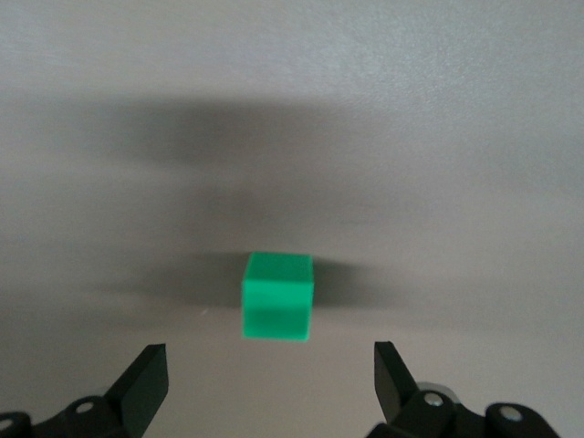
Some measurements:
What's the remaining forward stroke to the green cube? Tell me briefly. 2.4 cm ahead.
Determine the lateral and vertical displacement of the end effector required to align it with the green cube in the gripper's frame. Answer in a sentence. I'd say 0.3 cm right and 2.6 cm up.
